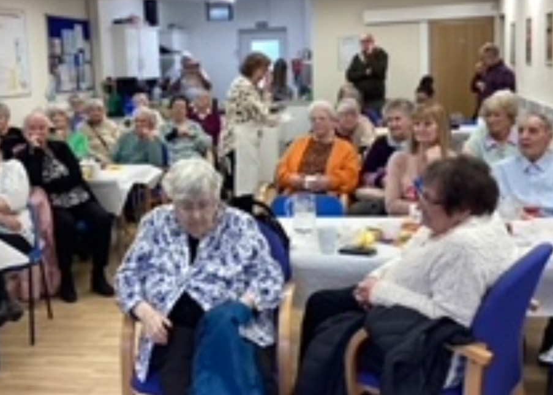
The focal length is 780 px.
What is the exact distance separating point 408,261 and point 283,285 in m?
0.48

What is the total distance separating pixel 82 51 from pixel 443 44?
17.2 ft

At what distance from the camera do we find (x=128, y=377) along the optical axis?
244 cm

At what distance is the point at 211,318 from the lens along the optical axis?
237 cm

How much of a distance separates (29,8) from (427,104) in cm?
649

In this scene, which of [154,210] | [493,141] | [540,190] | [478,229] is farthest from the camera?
[493,141]

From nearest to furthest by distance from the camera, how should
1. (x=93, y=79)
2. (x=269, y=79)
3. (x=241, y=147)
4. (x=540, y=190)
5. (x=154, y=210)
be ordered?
(x=154, y=210) < (x=540, y=190) < (x=241, y=147) < (x=269, y=79) < (x=93, y=79)

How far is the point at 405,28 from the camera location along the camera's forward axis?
1184 centimetres

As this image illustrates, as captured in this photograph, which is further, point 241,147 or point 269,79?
point 269,79

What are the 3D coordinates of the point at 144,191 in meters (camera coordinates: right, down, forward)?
(-0.97, -0.04, 5.85)

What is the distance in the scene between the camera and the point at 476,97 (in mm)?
11211

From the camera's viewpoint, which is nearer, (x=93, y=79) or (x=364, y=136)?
(x=364, y=136)

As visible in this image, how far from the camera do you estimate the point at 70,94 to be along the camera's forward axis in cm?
1004

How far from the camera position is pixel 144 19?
1271 centimetres

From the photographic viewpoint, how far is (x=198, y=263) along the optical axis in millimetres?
2537

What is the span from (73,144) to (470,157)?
416cm

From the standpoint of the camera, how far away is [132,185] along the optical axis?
526cm

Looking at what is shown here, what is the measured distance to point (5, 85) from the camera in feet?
27.9

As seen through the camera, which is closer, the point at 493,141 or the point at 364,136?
the point at 493,141

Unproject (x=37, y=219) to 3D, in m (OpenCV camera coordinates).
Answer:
(-1.27, 0.12, 4.22)

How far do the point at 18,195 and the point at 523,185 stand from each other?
2.48 m

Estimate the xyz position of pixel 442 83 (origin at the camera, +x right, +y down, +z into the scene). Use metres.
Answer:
(2.53, -1.73, 11.92)

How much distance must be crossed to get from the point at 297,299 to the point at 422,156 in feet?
4.15
